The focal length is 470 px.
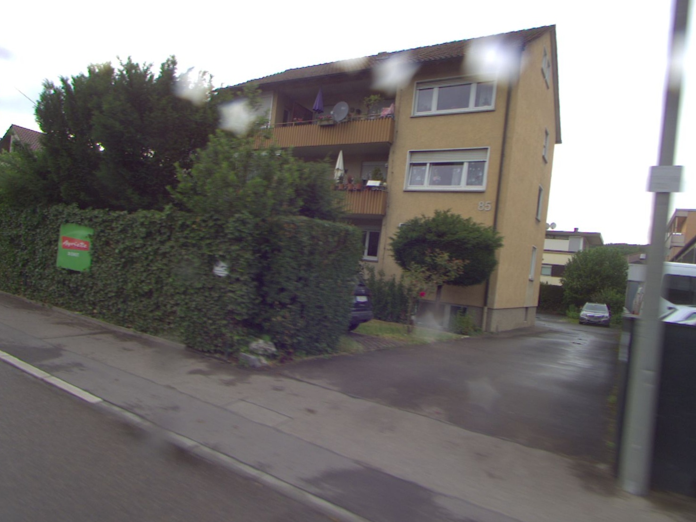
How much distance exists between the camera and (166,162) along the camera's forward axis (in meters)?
8.11

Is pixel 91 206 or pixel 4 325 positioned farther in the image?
pixel 91 206

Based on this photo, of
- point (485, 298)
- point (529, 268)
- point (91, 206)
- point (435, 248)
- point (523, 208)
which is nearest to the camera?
point (91, 206)

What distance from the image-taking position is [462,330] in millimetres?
14451

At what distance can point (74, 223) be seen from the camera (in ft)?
28.1

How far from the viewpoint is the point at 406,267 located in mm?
15269

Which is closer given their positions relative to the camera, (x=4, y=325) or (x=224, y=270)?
(x=224, y=270)

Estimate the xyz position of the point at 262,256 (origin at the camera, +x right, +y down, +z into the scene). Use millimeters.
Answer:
(-1248, -62, 6749)

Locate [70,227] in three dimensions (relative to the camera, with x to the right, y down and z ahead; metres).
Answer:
(-5.28, -0.62, 8.67)

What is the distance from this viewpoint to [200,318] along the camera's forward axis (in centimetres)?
654

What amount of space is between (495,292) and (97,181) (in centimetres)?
1262

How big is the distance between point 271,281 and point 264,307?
44 cm

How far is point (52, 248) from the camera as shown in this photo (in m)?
8.95

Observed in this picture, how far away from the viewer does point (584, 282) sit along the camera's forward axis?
134 feet

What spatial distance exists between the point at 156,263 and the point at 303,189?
2.56m

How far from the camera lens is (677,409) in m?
3.73

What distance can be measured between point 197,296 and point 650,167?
217 inches

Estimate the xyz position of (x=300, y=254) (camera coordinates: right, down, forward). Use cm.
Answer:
(-69, -10, 678)

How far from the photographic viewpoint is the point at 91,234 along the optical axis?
27.1 feet

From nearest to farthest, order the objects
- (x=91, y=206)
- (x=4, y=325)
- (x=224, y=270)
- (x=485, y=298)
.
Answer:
(x=224, y=270) → (x=4, y=325) → (x=91, y=206) → (x=485, y=298)

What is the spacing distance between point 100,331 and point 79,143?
3.64 metres

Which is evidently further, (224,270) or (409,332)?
(409,332)

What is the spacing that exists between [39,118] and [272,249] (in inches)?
226
